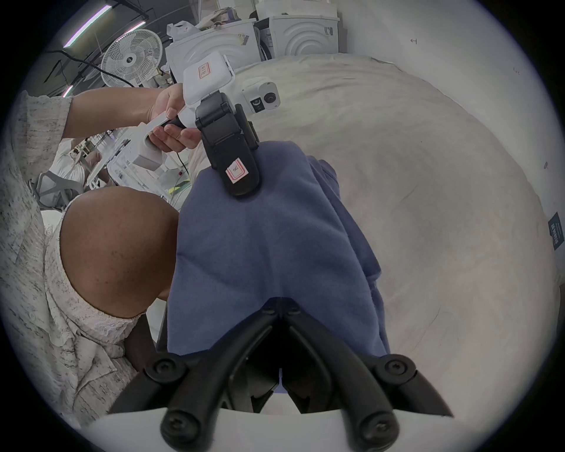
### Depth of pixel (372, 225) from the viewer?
It's about 152 millimetres away.

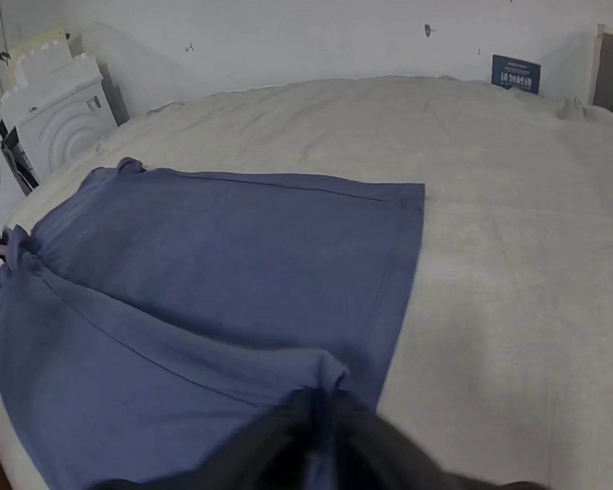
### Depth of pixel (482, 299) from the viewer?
It's about 150 millimetres away.

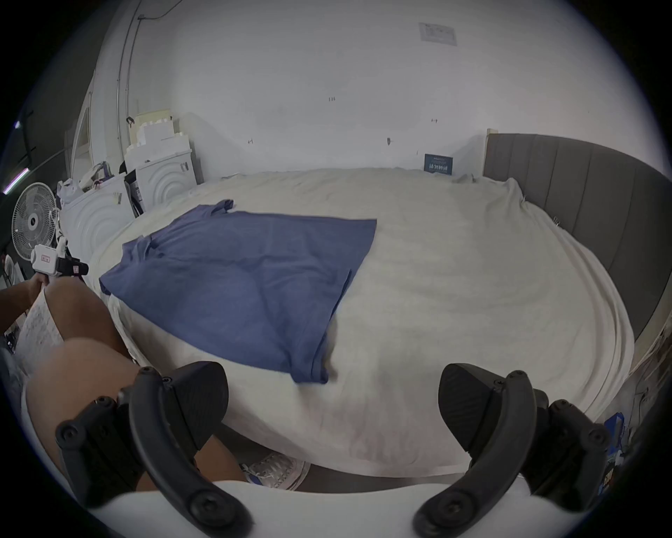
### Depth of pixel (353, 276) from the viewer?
It's about 265 millimetres away.

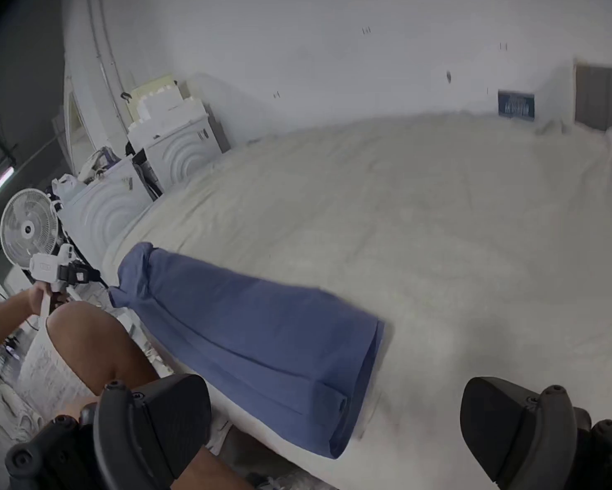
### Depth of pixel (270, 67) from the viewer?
It's about 1169 millimetres away.

